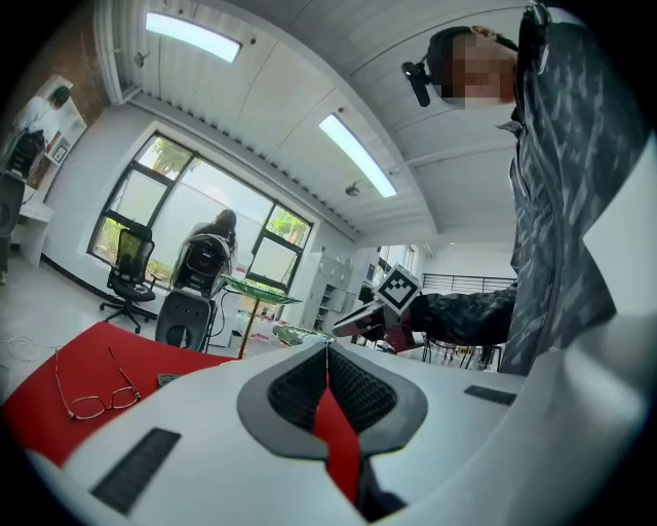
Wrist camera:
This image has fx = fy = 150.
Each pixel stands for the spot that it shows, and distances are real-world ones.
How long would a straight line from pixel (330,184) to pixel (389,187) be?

1.16 m

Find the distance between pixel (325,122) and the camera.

1.15 m

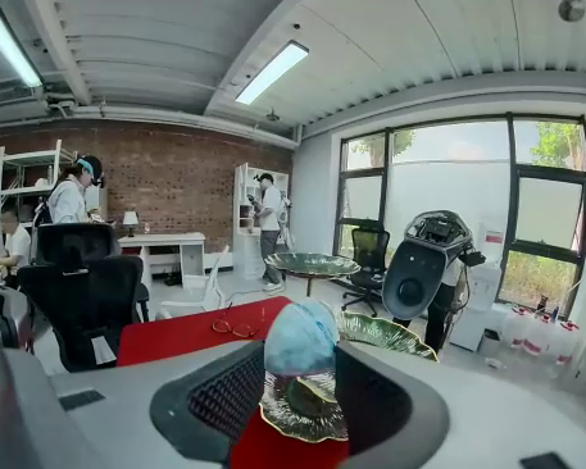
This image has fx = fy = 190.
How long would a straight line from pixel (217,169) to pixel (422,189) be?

3.38 m

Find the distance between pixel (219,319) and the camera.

0.60 m

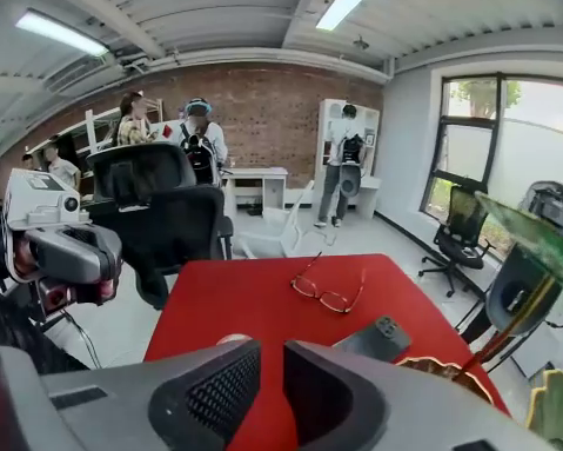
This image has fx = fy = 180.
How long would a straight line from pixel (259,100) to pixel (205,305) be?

3.35 m

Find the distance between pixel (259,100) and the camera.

2.76 m

